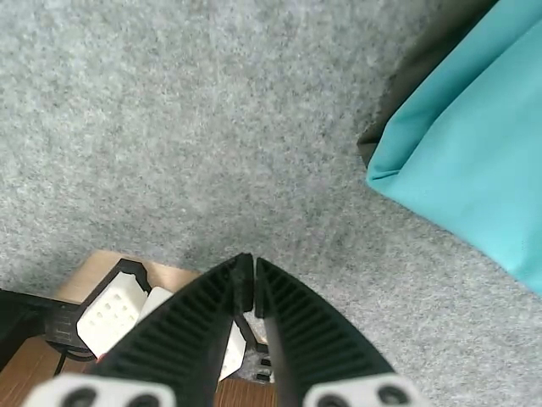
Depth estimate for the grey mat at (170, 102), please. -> about 18.3 cm
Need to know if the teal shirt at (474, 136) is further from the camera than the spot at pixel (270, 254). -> no
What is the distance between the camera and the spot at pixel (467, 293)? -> about 22.8 cm
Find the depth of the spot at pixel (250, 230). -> about 21.7 cm
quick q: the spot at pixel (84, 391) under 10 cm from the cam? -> yes
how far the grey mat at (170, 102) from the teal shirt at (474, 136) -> about 13.4 cm
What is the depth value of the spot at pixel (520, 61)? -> about 12.8 cm
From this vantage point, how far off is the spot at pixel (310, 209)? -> about 20.7 cm
